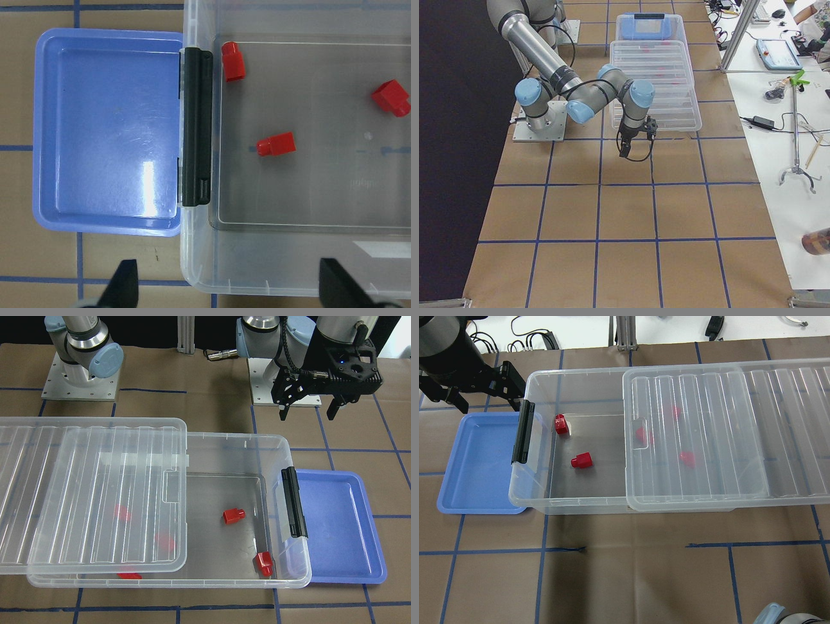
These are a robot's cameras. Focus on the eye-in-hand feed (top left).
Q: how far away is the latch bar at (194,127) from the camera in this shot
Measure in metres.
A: 0.337 m
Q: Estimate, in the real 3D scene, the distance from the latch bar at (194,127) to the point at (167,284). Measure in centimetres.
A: 32.4 cm
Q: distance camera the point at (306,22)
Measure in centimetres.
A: 49.5 cm
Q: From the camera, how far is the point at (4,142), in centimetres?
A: 52.2 cm
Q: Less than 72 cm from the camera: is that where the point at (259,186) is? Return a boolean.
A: True
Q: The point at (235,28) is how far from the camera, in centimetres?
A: 49.9 cm
